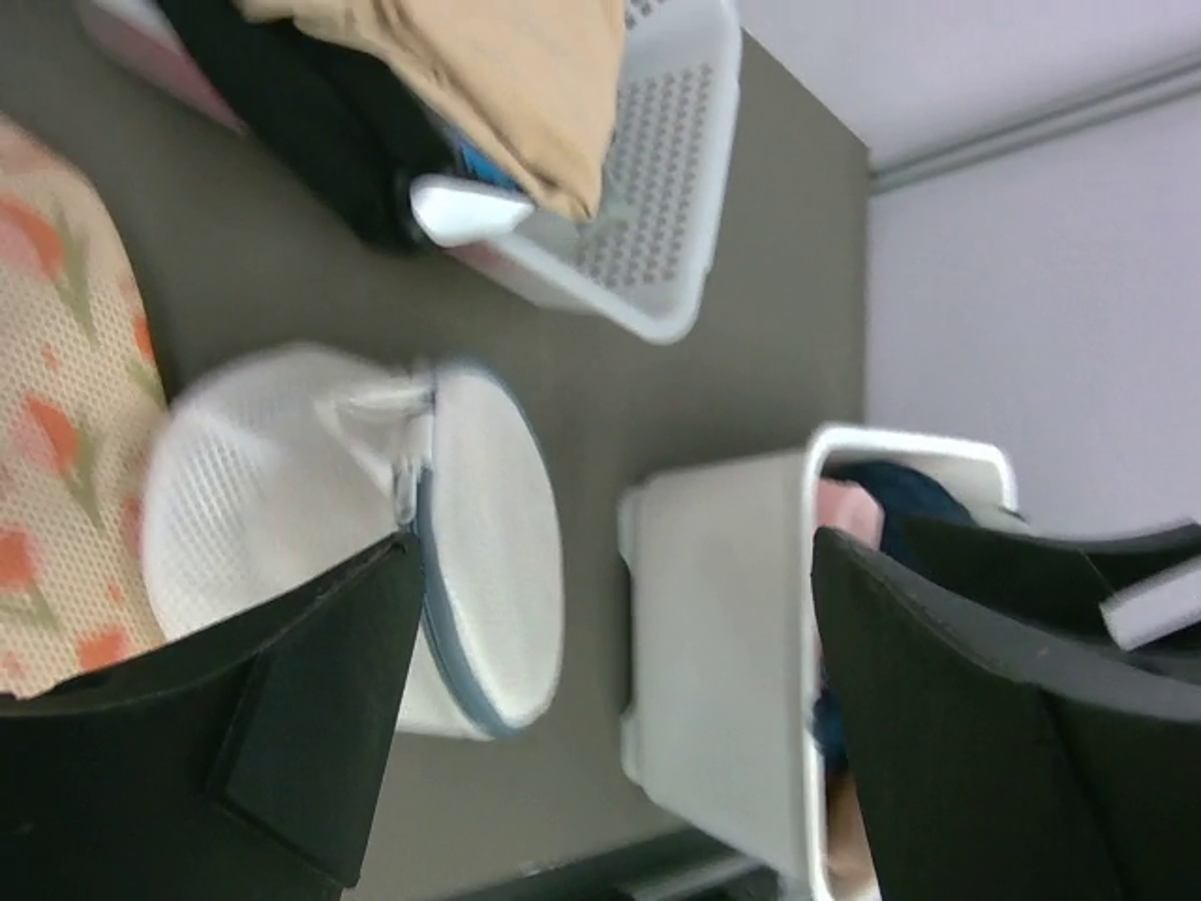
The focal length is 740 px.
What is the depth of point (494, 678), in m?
0.288
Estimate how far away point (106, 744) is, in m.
0.059
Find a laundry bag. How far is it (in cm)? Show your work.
Position in the image: (306, 455)
Edge pixels: (145, 514), (559, 561)
Apparent size = √((559 − 145)² + (561 − 514)²) = 417 px
Real size ≈ 18.0 cm
Distance from the camera = focal length × real size / apparent size = 740 × 18.0 / 417 = 31.9 cm
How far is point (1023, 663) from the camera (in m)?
0.079
